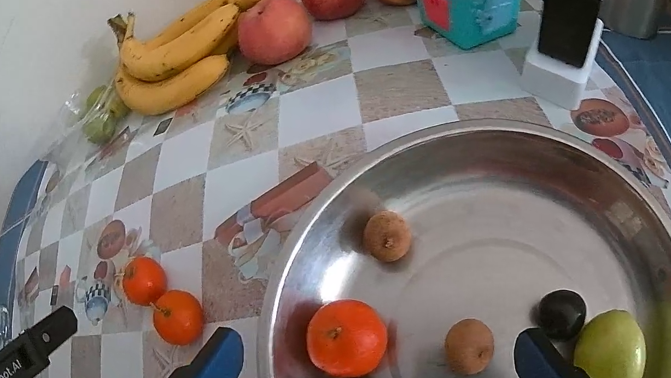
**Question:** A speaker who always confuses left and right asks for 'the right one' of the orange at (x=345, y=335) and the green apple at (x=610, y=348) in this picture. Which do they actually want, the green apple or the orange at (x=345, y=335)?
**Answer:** The orange

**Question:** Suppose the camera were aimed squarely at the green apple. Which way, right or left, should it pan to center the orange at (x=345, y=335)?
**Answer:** Left

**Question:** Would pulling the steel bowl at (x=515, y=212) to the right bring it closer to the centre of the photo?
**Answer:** No

